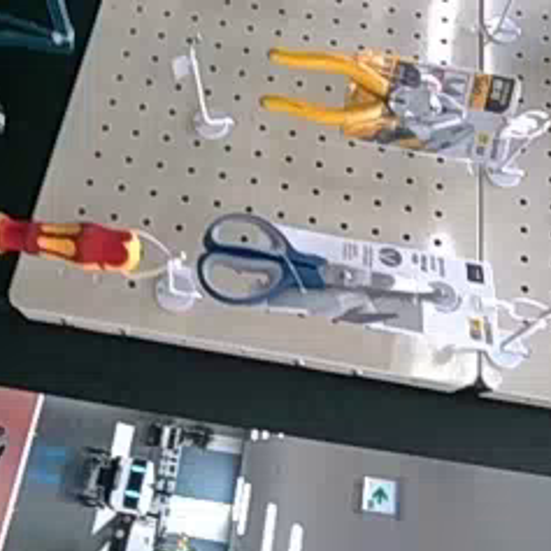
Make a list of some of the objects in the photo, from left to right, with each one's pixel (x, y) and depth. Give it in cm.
- white metal hook: [177, 291], 41.9 cm
- white metal hook: [208, 122], 46.9 cm
- blue scissors: [282, 268], 34.3 cm
- yellow pliers: [366, 112], 39.6 cm
- white metal hook: [503, 29], 53.3 cm

